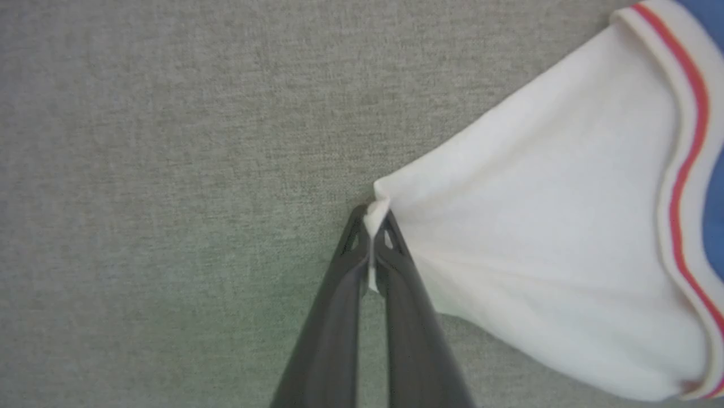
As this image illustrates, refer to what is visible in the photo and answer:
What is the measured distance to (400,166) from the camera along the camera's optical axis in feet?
0.30

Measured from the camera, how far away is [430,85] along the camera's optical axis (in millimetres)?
87

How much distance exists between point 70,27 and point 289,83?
0.278 feet

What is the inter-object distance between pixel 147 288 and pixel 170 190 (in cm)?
3.9

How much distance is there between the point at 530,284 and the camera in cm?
9.7

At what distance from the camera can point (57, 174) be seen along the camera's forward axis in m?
0.10

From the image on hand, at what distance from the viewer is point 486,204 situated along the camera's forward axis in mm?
94

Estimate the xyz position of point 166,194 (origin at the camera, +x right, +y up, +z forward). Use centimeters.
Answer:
(-6.7, 0.0, 9.4)

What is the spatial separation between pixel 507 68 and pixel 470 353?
0.10 metres

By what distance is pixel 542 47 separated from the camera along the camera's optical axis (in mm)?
86

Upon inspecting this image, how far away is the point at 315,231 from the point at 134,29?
92 mm

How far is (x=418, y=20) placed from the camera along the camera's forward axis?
85 millimetres

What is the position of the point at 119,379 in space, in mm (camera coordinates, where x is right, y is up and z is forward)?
(-97, -75, 104)

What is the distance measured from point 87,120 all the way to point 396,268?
117mm

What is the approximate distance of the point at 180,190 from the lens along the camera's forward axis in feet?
0.31

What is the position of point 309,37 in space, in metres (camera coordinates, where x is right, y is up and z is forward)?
(-0.016, 0.050, 0.087)

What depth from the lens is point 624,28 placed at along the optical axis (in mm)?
88
